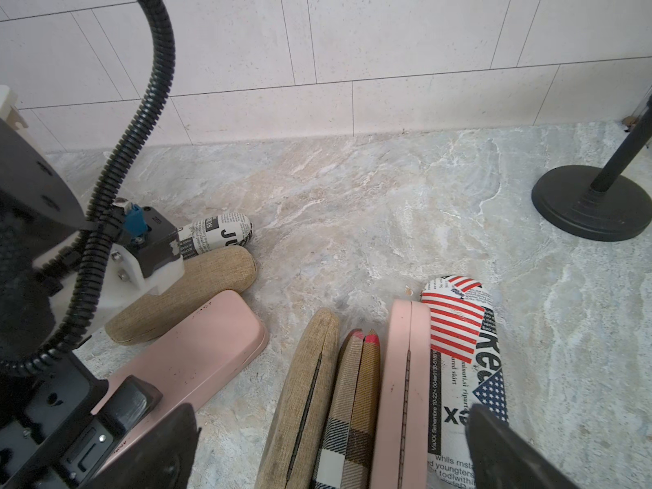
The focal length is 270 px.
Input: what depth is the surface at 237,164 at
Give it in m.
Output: approx. 0.498 m
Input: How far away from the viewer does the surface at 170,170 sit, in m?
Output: approx. 0.513 m
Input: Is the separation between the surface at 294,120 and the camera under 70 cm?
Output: yep
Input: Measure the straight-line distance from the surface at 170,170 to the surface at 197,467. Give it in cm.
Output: approx. 45.4 cm
